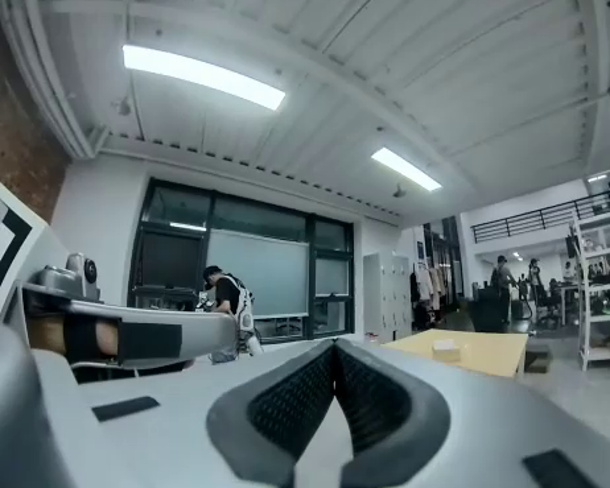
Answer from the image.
Query: Give a pixel on any box, and its distance along the optical axis in cm.
Result: 448,350, 93 centimeters
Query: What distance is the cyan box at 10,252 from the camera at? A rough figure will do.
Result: Cyan box not visible
